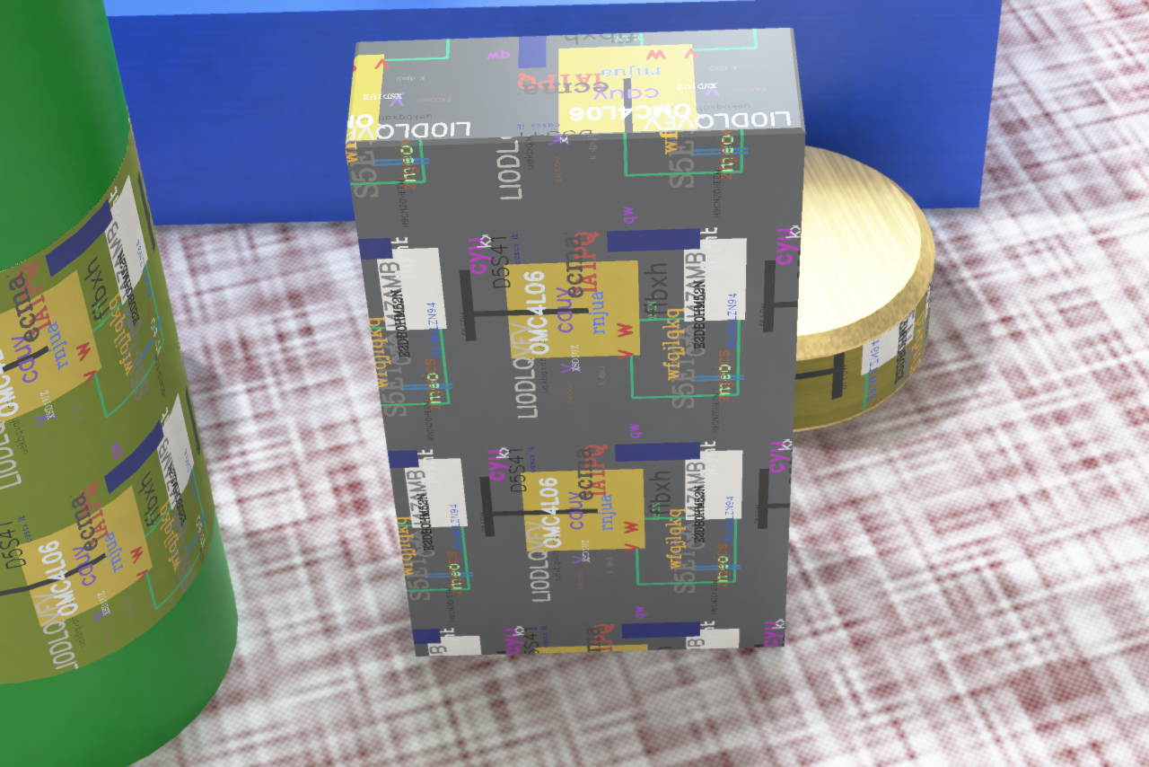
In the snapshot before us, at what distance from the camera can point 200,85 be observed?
2.119 feet

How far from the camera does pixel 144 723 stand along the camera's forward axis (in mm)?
540

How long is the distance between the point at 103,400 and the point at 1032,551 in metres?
0.239

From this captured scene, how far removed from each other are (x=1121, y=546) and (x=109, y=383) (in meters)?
0.258

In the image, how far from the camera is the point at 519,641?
561 mm

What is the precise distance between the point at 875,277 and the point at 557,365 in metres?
0.138

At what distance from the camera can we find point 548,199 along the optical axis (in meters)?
0.462

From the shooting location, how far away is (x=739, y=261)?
47.4 centimetres

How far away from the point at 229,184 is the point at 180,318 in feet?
0.145

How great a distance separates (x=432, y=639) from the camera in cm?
56.0

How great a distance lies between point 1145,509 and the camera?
590mm

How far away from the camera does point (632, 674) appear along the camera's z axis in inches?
22.02

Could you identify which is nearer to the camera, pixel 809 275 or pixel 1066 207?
pixel 809 275

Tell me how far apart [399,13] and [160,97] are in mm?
74

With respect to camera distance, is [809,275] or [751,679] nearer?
[751,679]

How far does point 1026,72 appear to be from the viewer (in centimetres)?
71.8

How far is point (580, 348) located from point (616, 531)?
2.31 inches

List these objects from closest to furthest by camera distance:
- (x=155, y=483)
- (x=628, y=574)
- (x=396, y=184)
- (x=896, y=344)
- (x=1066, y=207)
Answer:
1. (x=396, y=184)
2. (x=155, y=483)
3. (x=628, y=574)
4. (x=896, y=344)
5. (x=1066, y=207)

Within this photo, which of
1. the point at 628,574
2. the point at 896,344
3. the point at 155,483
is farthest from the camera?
the point at 896,344

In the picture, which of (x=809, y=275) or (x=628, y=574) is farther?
(x=809, y=275)

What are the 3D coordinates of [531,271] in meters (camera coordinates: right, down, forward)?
(-0.009, -0.023, 0.475)

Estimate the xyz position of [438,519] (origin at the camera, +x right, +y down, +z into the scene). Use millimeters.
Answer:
(-31, 31, 529)

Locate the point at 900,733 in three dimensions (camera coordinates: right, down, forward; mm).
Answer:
(76, 82, 544)
